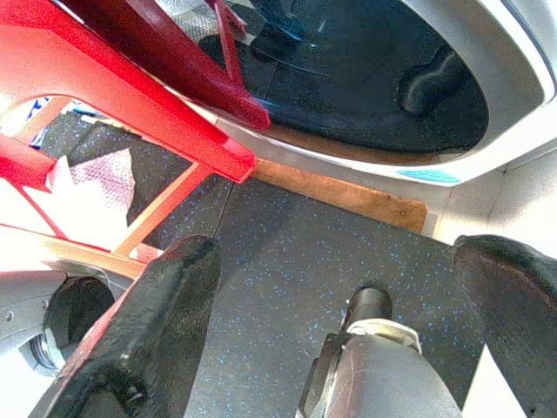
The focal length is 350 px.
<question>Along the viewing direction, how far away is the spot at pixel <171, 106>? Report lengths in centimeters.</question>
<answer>44.3 cm</answer>
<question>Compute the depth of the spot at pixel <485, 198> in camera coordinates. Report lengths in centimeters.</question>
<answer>72.3 cm</answer>
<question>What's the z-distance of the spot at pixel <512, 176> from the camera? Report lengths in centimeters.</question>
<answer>68.3 cm</answer>
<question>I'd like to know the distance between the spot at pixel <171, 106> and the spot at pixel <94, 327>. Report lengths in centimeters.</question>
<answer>42.0 cm</answer>
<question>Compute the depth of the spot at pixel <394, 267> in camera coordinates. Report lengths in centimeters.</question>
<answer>60.2 cm</answer>
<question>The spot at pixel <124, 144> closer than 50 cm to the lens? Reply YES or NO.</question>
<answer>NO</answer>
